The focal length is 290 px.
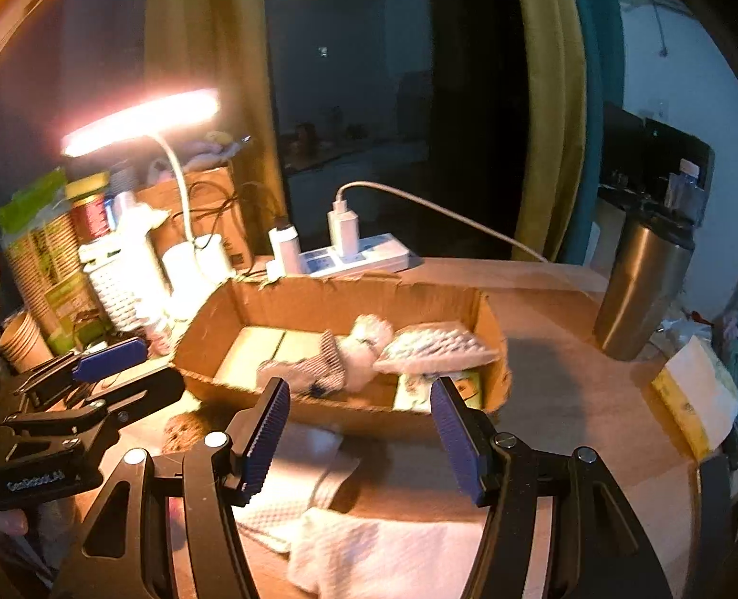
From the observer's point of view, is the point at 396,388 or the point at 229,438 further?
the point at 396,388

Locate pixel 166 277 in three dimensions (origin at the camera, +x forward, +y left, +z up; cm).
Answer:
(37.9, 31.4, 3.6)

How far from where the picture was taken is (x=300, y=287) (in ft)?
0.916

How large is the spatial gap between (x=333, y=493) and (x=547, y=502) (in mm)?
160

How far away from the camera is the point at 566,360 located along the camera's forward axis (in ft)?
0.834

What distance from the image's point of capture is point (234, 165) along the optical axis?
39.0 cm

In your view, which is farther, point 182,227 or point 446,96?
point 446,96

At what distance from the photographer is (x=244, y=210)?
15.96 inches

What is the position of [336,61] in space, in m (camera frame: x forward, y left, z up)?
(0.537, 0.073, 0.577)

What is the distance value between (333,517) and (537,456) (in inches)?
5.61

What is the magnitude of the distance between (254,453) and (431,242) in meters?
0.832

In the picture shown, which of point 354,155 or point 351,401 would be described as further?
point 354,155

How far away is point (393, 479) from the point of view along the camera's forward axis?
7.26 inches

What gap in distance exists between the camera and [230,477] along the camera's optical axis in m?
0.062

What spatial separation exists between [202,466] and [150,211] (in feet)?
1.297

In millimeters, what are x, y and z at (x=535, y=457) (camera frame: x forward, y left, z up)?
(63, -47, -43)

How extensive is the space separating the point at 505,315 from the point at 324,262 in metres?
0.238

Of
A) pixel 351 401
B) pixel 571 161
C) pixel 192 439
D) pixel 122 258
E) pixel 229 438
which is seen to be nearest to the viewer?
pixel 229 438

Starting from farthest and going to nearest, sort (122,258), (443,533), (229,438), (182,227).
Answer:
(182,227), (122,258), (443,533), (229,438)

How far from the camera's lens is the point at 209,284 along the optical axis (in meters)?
0.366

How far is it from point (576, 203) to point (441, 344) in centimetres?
84.1

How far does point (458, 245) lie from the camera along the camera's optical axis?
0.861m

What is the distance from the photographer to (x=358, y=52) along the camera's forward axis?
53.2cm
